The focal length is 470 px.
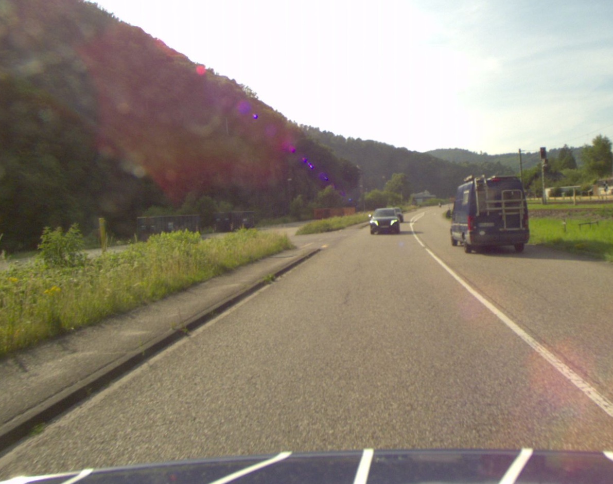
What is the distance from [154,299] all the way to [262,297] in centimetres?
197

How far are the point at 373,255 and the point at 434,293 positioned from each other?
7.89 m

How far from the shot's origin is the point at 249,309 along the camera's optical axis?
8.54 metres

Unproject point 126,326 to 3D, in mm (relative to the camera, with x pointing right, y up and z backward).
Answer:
(-2568, -1227, -7451)

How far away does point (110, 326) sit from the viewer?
7377mm

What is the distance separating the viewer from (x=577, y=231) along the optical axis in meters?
19.2

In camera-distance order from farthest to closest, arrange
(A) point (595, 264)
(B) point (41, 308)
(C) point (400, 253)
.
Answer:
(C) point (400, 253) → (A) point (595, 264) → (B) point (41, 308)

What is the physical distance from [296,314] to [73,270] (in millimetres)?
5037

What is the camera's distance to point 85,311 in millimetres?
7220

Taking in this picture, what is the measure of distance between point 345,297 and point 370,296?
49 centimetres

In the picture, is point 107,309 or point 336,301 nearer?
point 107,309

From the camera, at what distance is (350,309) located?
26.3 ft

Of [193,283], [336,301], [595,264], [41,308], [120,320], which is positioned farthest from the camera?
[595,264]

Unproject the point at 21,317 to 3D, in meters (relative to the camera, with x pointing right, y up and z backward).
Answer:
(-3.33, -0.88, -6.22)

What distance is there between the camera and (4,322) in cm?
631

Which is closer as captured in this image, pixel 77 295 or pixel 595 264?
pixel 77 295

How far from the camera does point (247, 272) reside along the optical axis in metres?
13.0

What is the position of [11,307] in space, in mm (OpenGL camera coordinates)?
(-3809, -847, -6870)

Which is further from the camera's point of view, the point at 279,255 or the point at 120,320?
the point at 279,255

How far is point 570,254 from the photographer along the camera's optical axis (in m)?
13.8

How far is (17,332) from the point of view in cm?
620

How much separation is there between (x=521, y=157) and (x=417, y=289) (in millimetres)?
58114

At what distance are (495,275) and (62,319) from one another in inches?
339
